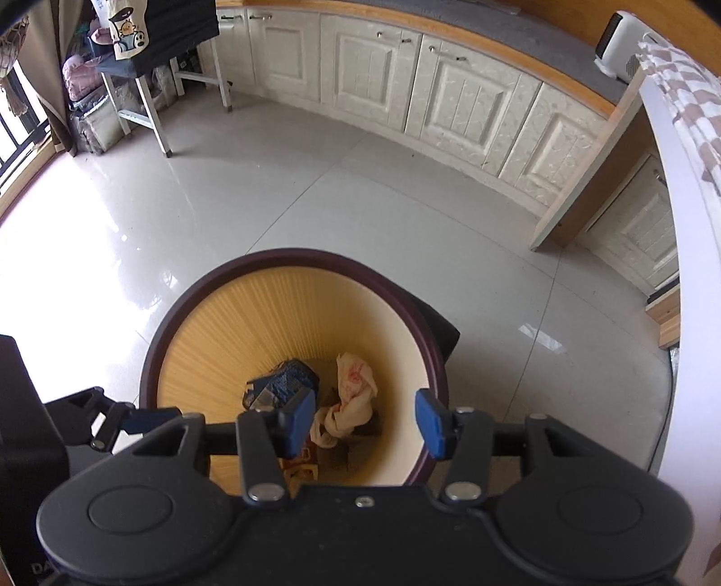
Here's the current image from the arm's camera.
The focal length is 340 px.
From where this photo was taken, how far away is the point at 288,89? 1.071 meters.
Next: the point at 238,66 or the point at 595,423, which is closer to the camera? The point at 595,423.
Give me the range from the camera to the point at 499,190. 1.001 meters.
What's the z-distance of the point at 142,126 from the camera? 1.104 meters.
how far away is the point at 288,89 from the point at 434,139 0.617 meters.
